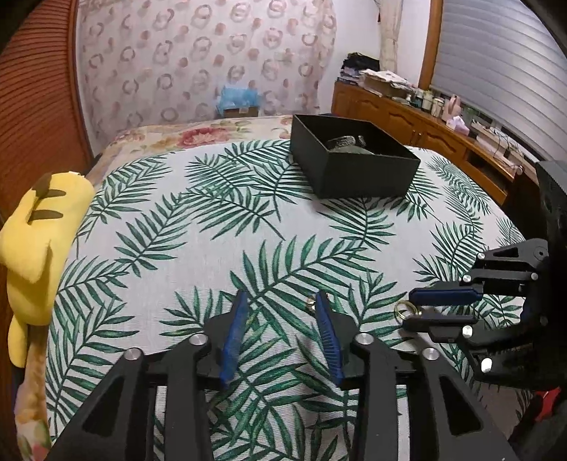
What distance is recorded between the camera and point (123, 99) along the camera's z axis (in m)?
1.354

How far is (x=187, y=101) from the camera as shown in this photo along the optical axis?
1644mm

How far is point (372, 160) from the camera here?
0.212m

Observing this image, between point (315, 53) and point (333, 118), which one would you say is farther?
point (315, 53)

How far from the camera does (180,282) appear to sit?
15.4cm

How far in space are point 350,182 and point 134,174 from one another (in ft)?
0.921

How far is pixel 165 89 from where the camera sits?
58.08 inches

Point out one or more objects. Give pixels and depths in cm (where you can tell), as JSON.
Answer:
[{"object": "black box", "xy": [356, 166], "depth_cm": 21.5}, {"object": "leaf-print cloth", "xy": [216, 254], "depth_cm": 17.5}, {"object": "yellow plush", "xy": [40, 243]}]

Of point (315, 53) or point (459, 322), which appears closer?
point (459, 322)

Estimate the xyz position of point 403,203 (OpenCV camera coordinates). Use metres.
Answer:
(0.150, -0.035, 0.254)

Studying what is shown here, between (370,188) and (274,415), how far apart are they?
0.770ft

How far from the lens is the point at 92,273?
14.5 cm

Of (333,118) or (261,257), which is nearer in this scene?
(261,257)

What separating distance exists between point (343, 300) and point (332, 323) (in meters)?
0.069

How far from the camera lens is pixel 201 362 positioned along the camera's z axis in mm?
68

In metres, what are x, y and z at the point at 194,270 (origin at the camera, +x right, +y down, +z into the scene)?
(-0.068, 0.030, 0.162)

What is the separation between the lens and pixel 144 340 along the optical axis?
117mm

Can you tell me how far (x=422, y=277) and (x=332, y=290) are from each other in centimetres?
9.1
